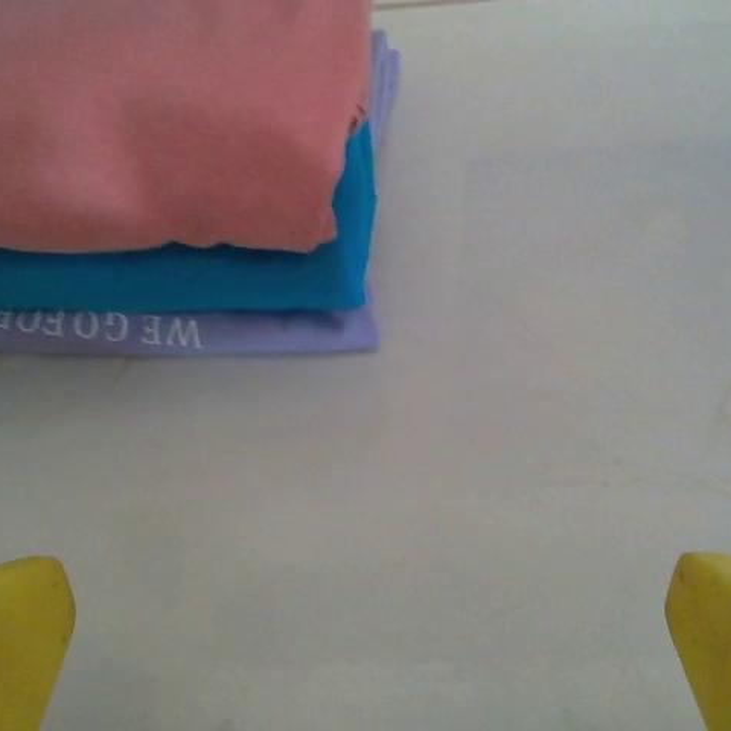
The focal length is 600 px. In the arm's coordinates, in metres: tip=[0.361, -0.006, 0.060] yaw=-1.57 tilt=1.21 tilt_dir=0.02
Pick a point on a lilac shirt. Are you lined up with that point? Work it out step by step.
Lilac shirt: at (250, 331)
Where the gripper would land if it went straight down: (379, 680)
Gap right in the picture ≈ -0.036 m
Gap up in the picture ≈ 0.097 m
Picture right, in the arm's axes = (cos(yaw), sin(yaw)) = (cos(-1.57), sin(-1.57)) = (0.001, -1.000)
Picture up, in the arm's axes = (-sin(yaw), cos(yaw)) = (1.000, 0.001)
Move = gap right × picture right + gap up × picture up = -0.036 × (0.001, -1.000) + 0.097 × (1.000, 0.001) = (0.097, 0.036) m
New position = tip + move = (0.361, -0.006) + (0.097, 0.036) = (0.458, 0.030) m
Distance to move = √(0.097² + 0.036²) = 0.103 m
Lined up (within 0.02 m)? 0.103 ≥ 0.02, so no
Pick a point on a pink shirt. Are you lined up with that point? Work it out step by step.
Pink shirt: at (98, 122)
Where the gripper would land if it went straight down: (379, 680)
Gap right in the picture ≈ -0.063 m
Gap up in the picture ≈ 0.104 m
Picture right, in the arm's axes = (cos(yaw), sin(yaw)) = (cos(-1.57), sin(-1.57)) = (0.001, -1.000)
Picture up, in the arm's axes = (-sin(yaw), cos(yaw)) = (1.000, 0.001)
Move = gap right × picture right + gap up × picture up = -0.063 × (0.001, -1.000) + 0.104 × (1.000, 0.001) = (0.104, 0.063) m
New position = tip + move = (0.361, -0.006) + (0.104, 0.063) = (0.465, 0.057) m
Distance to move = √(0.104² + 0.063²) = 0.122 m
Lined up (within 0.02 m)? 0.122 ≥ 0.02, so no
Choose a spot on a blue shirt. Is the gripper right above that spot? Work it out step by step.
Blue shirt: at (174, 282)
Where the gripper would land if it went straight down: (379, 680)
Gap right in the picture ≈ -0.055 m
Gap up in the picture ≈ 0.098 m
Picture right, in the arm's axes = (cos(yaw), sin(yaw)) = (cos(-1.57), sin(-1.57)) = (0.001, -1.000)
Picture up, in the arm's axes = (-sin(yaw), cos(yaw)) = (1.000, 0.001)
Move = gap right × picture right + gap up × picture up = -0.055 × (0.001, -1.000) + 0.098 × (1.000, 0.001) = (0.098, 0.055) m
New position = tip + move = (0.361, -0.006) + (0.098, 0.055) = (0.459, 0.049) m
Distance to move = √(0.098² + 0.055²) = 0.112 m
Lined up (within 0.02 m)? 0.112 ≥ 0.02, so no
